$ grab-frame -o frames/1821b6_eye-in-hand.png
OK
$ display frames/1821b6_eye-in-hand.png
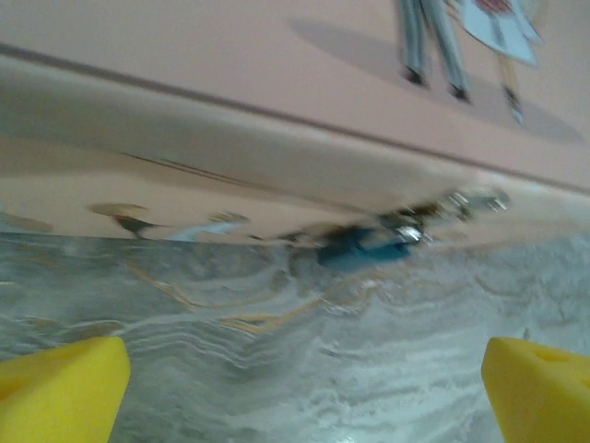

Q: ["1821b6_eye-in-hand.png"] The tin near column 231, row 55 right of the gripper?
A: no
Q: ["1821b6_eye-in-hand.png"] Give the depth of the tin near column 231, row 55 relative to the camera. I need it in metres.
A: 0.055m
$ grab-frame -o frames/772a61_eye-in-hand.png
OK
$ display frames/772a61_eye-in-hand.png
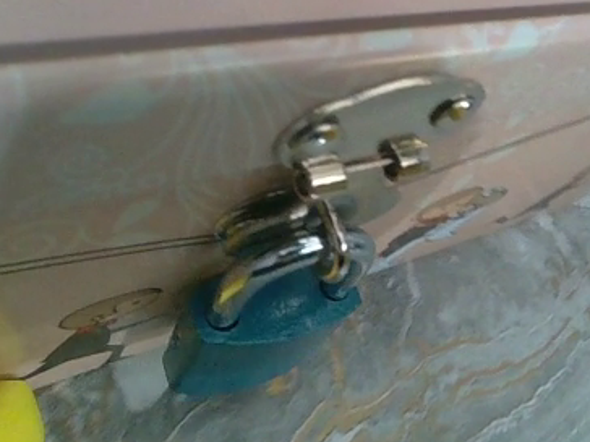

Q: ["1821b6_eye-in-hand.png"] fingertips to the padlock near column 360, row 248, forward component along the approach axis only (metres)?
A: 0.039m
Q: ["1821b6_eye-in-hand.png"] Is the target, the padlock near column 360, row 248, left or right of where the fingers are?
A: right
